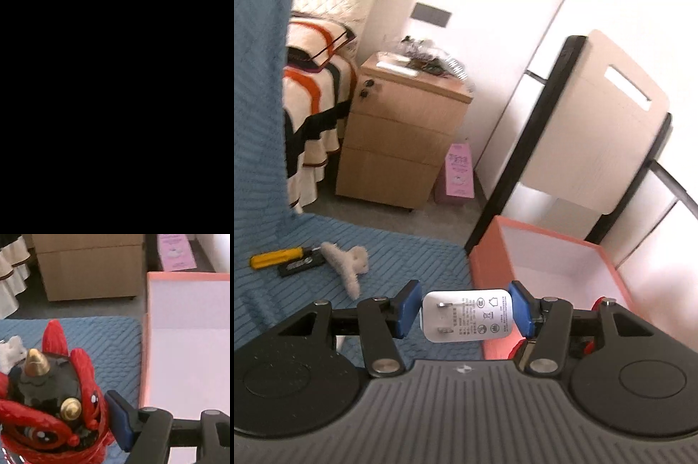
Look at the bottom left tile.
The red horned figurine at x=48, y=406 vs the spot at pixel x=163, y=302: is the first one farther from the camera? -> no
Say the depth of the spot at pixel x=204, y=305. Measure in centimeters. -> 48.8 centimeters
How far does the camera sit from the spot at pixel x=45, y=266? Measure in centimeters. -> 108.1 centimeters
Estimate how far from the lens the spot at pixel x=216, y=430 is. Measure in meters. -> 0.085 meters
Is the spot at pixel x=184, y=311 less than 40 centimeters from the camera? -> no
